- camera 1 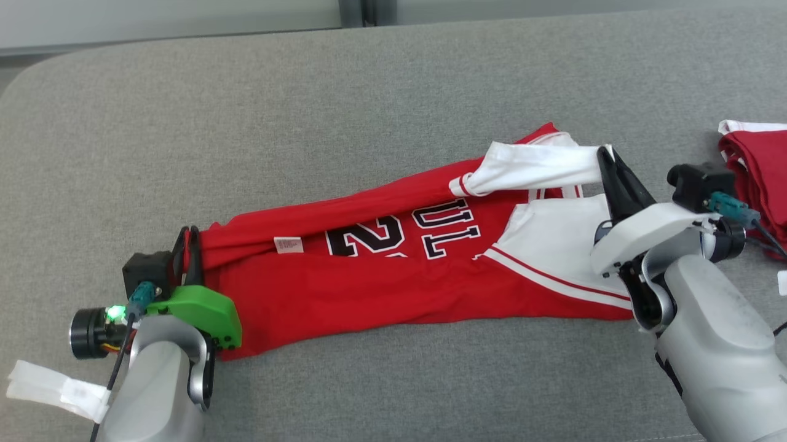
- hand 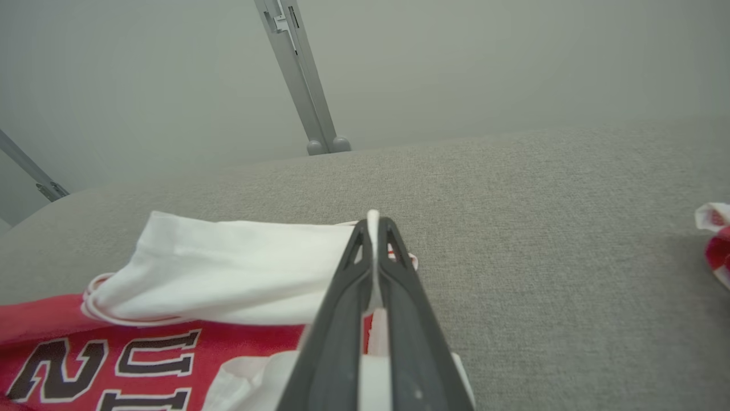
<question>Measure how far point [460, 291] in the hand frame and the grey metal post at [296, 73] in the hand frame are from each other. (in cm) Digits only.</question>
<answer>55.5</answer>
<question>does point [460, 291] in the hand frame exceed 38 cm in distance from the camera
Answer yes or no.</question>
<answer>No</answer>
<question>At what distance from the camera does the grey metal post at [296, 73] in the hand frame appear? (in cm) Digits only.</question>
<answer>57.7</answer>
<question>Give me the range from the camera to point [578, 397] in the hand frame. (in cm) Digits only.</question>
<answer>12.2</answer>
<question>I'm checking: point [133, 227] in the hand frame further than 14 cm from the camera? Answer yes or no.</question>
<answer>Yes</answer>
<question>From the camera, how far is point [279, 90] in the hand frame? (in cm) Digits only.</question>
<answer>60.6</answer>
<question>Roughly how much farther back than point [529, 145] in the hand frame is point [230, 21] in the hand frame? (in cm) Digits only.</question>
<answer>23.9</answer>
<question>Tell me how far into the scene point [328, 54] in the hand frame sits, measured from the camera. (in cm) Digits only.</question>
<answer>54.1</answer>
